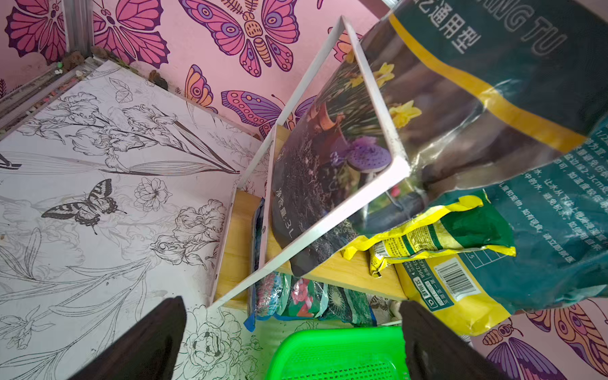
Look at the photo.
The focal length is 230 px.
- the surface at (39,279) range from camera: 0.262 m
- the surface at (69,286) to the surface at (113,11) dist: 0.488 m
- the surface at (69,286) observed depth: 0.274 m
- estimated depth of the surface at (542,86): 0.115 m
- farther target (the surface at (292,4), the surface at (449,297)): The surface at (292,4)
